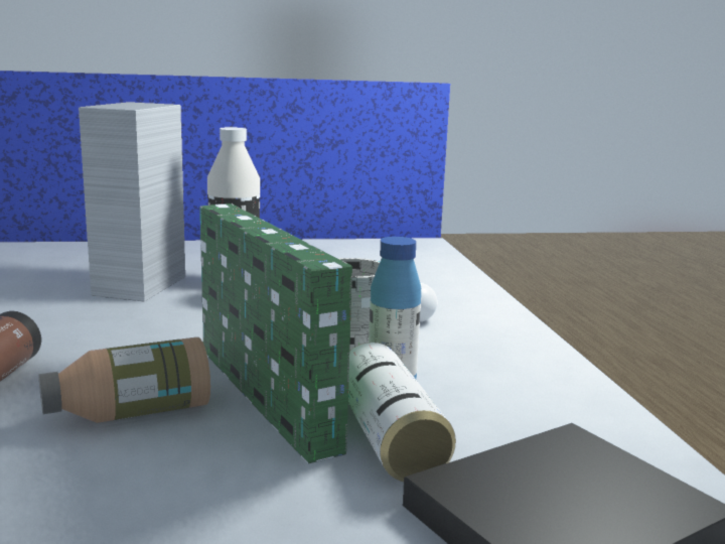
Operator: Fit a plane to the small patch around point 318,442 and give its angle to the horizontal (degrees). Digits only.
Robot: 90
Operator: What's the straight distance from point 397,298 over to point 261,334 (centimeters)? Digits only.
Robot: 11.5
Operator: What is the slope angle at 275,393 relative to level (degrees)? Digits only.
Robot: 90
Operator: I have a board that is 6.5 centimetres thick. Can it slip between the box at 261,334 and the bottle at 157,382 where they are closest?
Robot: no
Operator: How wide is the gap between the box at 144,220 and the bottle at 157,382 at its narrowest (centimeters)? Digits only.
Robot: 24.7
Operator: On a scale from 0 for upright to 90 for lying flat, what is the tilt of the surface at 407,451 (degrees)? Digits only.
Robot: 0
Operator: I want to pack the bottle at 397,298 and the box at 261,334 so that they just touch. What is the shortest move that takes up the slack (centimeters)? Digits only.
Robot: 7.1
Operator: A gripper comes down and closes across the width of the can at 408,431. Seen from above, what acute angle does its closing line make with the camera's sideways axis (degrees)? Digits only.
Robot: 15
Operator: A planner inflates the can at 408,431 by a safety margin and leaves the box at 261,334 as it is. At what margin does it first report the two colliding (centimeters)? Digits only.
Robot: 1.1
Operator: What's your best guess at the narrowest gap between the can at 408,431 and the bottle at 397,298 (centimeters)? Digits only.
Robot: 0.4
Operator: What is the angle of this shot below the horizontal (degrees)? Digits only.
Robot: 16
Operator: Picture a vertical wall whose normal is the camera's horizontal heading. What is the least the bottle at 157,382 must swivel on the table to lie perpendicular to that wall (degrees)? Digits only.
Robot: 64
